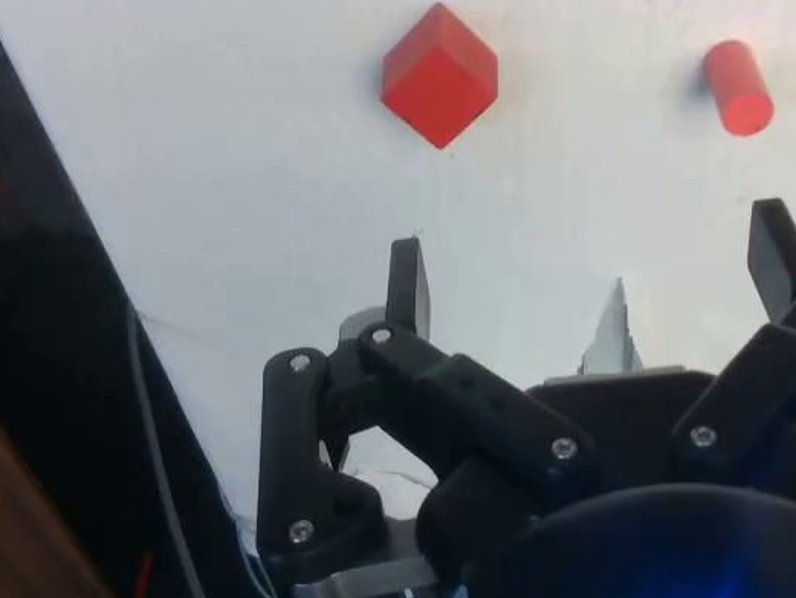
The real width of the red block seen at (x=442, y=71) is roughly 6.4 centimetres.
